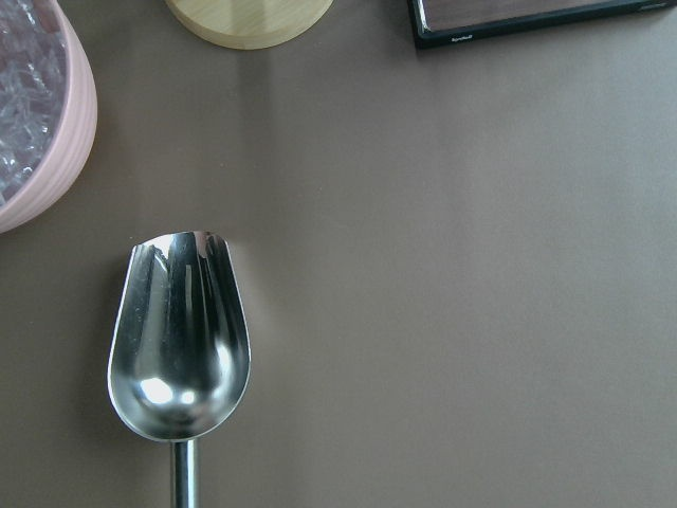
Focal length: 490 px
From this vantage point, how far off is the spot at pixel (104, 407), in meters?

0.366 m

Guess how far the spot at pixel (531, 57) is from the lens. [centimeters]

37.6 cm

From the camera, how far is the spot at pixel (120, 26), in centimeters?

38.8 cm

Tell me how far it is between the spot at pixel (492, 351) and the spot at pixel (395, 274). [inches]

3.6 in

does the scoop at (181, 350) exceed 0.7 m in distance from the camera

Nope

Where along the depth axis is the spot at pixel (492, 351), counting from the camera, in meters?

0.360 m

